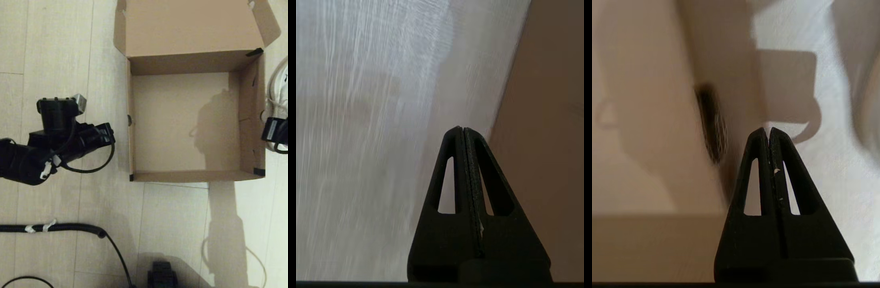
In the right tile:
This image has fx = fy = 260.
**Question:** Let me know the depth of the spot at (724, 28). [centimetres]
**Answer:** 17.3

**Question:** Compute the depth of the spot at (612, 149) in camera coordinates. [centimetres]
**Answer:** 24.6

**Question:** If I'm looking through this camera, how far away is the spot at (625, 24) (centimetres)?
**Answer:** 18.2

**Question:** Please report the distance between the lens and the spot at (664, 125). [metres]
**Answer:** 0.223

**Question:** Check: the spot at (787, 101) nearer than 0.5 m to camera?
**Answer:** yes

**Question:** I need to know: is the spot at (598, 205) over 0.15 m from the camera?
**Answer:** yes

